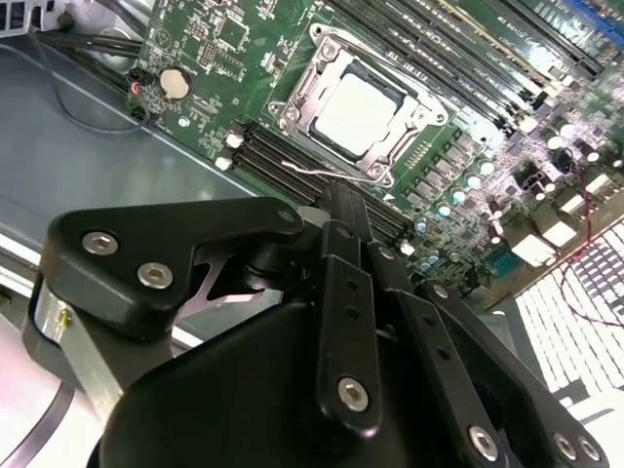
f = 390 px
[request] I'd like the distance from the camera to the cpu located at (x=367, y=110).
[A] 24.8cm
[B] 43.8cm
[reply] [A] 24.8cm
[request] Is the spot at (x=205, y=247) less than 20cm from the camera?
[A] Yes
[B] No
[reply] [A] Yes
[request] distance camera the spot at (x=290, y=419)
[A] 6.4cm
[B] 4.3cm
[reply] [A] 6.4cm
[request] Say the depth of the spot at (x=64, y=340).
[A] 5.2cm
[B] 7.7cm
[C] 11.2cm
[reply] [B] 7.7cm
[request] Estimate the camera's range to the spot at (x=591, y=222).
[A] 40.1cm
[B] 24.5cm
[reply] [B] 24.5cm
